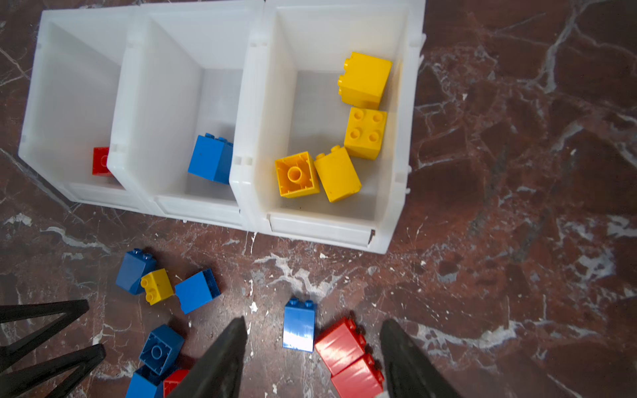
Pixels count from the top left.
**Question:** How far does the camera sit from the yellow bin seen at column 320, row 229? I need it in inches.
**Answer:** 7.8in

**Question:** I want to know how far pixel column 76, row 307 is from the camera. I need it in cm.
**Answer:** 23.4cm

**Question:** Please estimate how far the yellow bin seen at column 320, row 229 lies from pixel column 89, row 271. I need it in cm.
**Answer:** 32.3cm

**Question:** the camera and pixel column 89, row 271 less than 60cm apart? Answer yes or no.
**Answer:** Yes

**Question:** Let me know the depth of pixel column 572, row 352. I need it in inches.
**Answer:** 7.6in

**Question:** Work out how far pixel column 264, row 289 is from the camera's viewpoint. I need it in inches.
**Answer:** 9.8in

